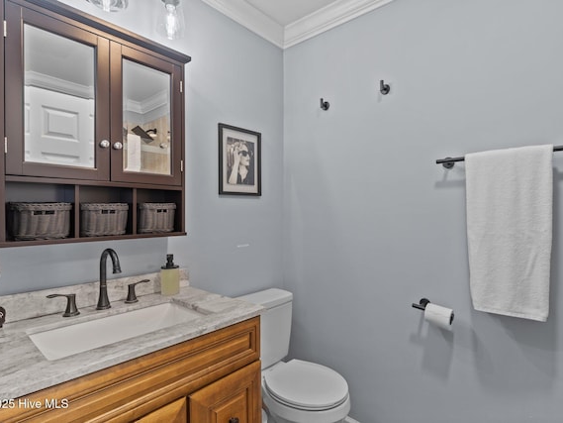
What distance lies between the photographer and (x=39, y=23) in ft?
3.61

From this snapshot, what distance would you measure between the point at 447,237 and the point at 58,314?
1693mm

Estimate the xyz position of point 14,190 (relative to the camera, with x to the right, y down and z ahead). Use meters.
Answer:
(-0.94, -0.07, 1.16)

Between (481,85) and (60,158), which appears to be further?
(481,85)

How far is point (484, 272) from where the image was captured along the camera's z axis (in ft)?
4.34

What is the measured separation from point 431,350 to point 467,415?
0.30 m

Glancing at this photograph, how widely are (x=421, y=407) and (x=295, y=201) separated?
1360 millimetres

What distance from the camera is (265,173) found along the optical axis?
211cm

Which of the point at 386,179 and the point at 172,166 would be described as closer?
the point at 172,166

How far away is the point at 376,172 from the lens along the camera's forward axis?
5.77ft

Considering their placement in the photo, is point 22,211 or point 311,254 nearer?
point 22,211

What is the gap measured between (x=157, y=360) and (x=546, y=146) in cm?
158

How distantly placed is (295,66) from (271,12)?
35 cm

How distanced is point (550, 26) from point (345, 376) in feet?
6.55

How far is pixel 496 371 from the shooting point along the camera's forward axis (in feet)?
4.48

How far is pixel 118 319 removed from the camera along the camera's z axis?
1286 millimetres

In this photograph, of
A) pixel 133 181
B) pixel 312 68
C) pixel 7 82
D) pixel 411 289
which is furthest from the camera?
pixel 312 68

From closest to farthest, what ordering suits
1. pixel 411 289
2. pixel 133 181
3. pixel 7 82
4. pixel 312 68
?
1. pixel 7 82
2. pixel 133 181
3. pixel 411 289
4. pixel 312 68

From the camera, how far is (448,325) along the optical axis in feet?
4.65

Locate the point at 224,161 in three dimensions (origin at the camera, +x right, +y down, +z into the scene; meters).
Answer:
(-0.33, -0.29, 1.86)

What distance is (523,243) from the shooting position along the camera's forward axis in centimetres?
124

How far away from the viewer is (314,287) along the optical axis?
2.05 m

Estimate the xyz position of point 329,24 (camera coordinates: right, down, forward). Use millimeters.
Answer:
(301, -1155, 1947)
